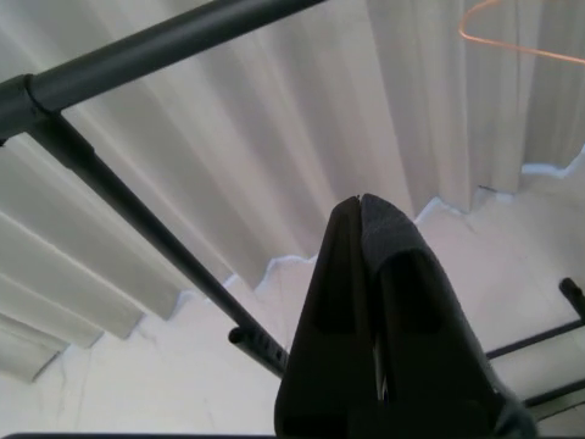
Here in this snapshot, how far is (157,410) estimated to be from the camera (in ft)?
4.39

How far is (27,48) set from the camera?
0.81m

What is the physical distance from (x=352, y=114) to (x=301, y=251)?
1.875ft

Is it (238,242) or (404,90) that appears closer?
(404,90)

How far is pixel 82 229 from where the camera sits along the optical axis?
1220mm

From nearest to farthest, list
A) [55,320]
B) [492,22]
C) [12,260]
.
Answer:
[492,22]
[12,260]
[55,320]

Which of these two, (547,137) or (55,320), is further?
(55,320)

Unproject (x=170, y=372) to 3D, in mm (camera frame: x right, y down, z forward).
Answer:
(-416, 527, 1401)

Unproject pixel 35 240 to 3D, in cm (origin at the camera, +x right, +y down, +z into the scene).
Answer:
(-72.1, 6.1, 118.5)

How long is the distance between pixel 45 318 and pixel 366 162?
47.34 inches

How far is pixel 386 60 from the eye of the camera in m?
0.94

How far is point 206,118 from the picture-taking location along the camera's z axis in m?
1.01

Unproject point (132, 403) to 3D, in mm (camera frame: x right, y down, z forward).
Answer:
(-537, 621, 1385)

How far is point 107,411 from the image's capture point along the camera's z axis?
139.7cm

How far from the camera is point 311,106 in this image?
39.92 inches

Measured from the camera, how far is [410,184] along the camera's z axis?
1.28m

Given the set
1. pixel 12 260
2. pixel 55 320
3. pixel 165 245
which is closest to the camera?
pixel 165 245

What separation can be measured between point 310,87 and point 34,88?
0.78 m

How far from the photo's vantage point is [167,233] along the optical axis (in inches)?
16.40

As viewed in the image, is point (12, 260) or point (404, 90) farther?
point (12, 260)

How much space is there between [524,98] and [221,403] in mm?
1285

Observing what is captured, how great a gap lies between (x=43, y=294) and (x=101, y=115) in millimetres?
684

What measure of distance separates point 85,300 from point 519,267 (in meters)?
1.43
